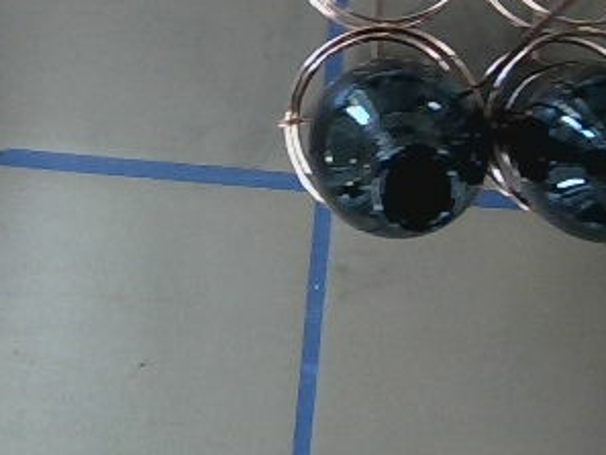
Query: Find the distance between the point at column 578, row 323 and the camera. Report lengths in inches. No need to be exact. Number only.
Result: 21
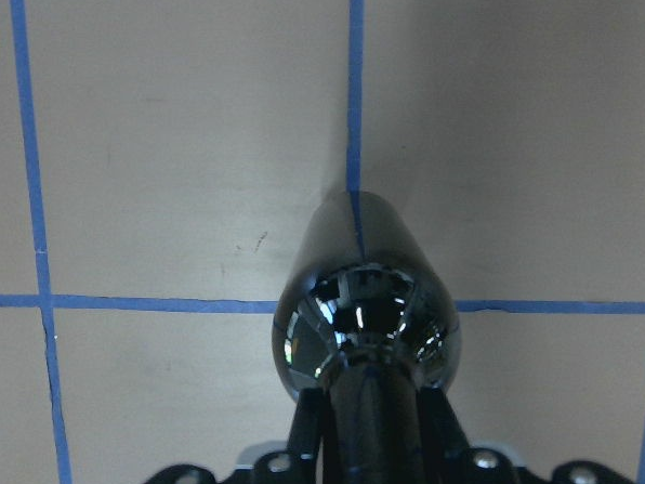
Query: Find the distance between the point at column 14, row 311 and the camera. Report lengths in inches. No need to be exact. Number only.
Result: 16
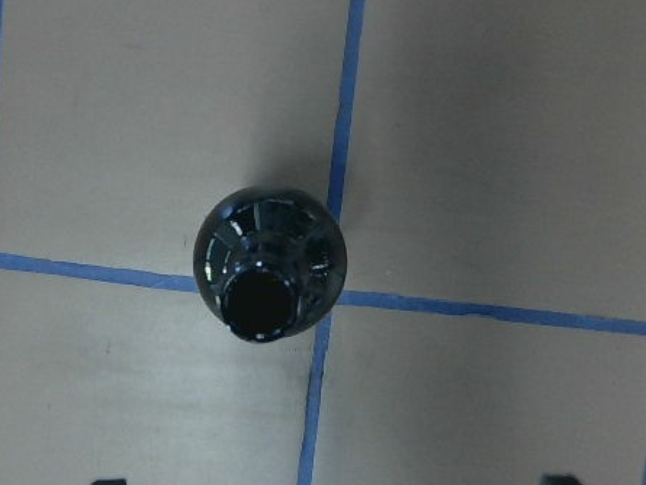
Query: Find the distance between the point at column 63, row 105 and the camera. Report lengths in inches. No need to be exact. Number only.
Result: 17
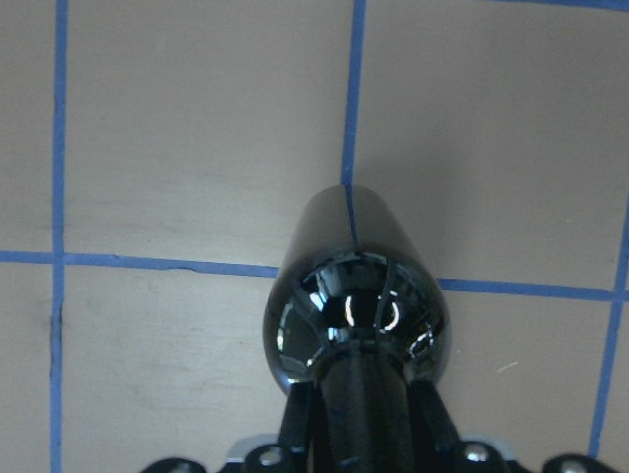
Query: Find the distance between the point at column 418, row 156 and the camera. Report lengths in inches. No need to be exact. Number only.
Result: 16
